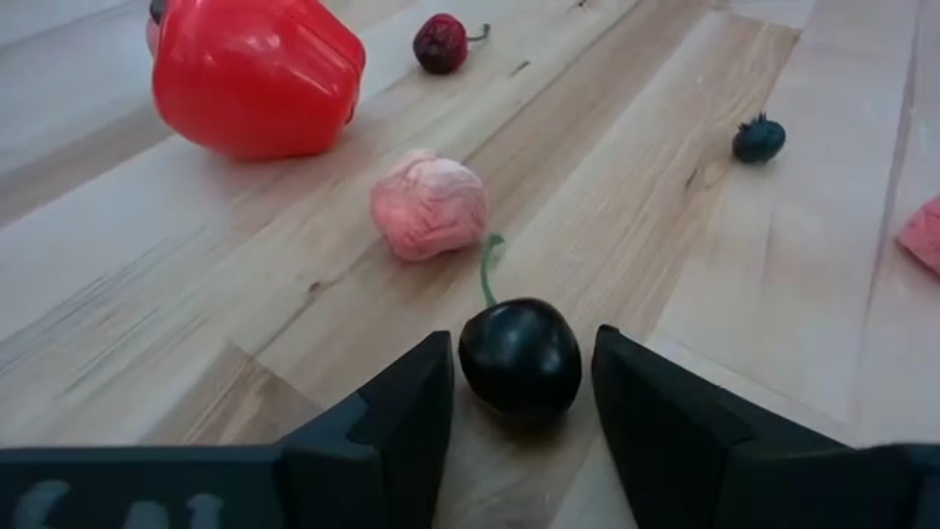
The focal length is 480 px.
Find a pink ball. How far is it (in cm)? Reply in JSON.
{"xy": [429, 196], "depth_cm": 11.9}
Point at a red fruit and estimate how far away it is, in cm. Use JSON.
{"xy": [438, 44], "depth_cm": 19.3}
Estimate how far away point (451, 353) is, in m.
0.11
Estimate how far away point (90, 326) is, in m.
0.12
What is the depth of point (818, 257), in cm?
13.3
